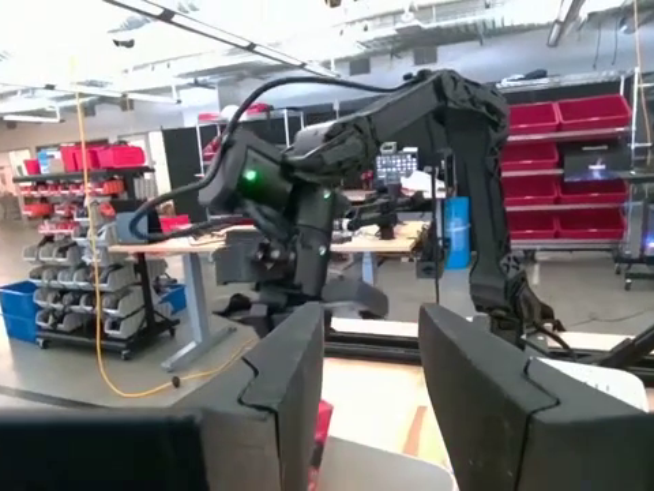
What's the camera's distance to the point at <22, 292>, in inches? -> approximately 130.4 inches
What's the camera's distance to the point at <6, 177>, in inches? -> approximately 193.6 inches
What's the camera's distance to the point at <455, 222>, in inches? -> approximately 148.1 inches
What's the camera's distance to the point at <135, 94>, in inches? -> approximately 200.6 inches
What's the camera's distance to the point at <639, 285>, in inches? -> approximately 132.2 inches
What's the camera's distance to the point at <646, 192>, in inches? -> approximately 140.8 inches
